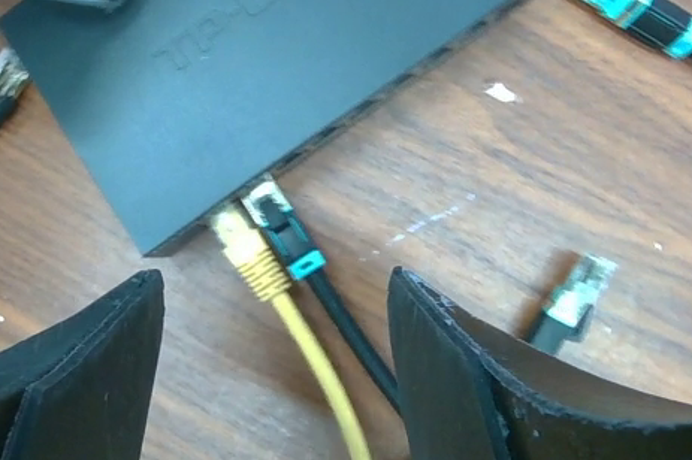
[request] Which would be closer to the fingertips, the flat dark box at (x=281, y=9) or the yellow plug at (x=236, y=241)?
[reply] the yellow plug
[request] What's the z-distance of the black plug at (x=274, y=211) from the camera? Measure in m.
[reply] 0.192 m
[request] Sighting down the gripper, is the black plug at (x=274, y=211) within 0.036 m of that line? Return a boolean.
[reply] true
